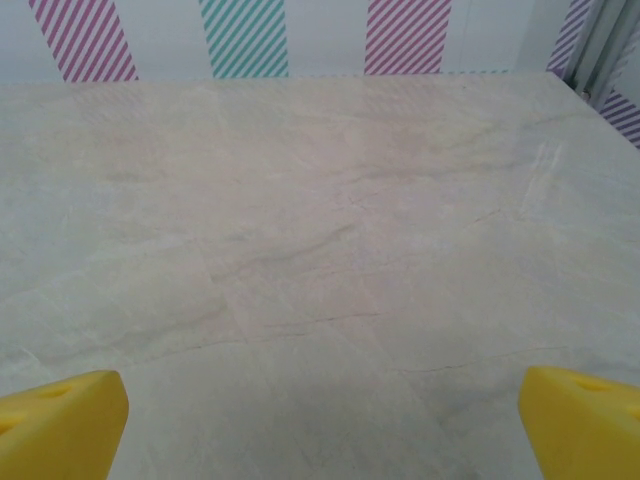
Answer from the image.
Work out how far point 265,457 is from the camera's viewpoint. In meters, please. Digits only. 0.159
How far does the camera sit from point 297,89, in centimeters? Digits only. 40.7
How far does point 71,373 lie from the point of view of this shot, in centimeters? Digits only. 18.6
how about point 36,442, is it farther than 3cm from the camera yes
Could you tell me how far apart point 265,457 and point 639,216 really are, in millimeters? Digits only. 277
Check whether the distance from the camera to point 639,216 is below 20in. yes
